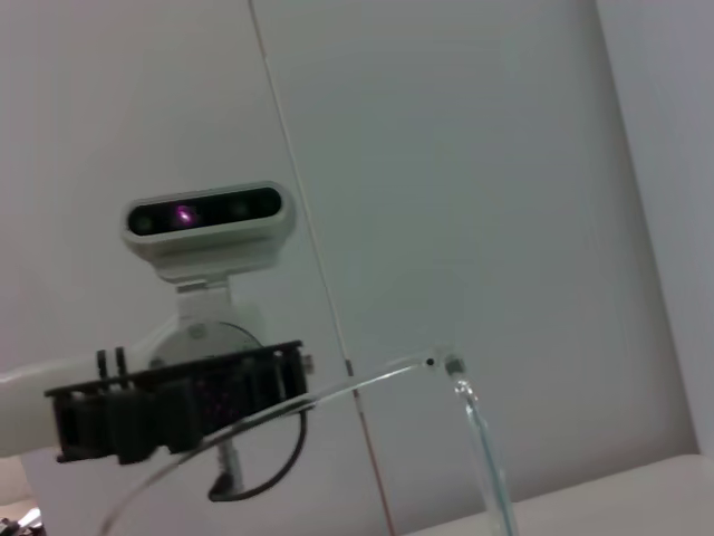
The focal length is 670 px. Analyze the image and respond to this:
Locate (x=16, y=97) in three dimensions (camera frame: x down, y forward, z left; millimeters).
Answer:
(-179, 710, 363)

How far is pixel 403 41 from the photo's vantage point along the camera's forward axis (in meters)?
0.734

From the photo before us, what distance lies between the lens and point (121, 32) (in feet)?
2.327

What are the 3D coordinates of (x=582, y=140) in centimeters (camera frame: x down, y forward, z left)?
(-14.7, 77.3, -24.8)

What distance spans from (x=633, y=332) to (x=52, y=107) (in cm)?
69.3

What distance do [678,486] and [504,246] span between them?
319 mm

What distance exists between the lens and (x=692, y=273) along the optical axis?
0.713 metres

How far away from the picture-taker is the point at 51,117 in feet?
2.344

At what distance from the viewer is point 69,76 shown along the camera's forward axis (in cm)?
71.1

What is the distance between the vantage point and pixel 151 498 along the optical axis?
2.517 ft

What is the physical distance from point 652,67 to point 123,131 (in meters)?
0.547

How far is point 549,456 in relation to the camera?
804 mm

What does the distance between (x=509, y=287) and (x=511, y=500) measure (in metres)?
0.254

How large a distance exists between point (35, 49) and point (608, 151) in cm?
63.1

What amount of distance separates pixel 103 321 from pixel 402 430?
1.166 feet

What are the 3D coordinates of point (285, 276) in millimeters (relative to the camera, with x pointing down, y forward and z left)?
(8, 751, 89)

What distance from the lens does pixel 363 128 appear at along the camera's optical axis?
2.428ft

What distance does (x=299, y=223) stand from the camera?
74.7 centimetres
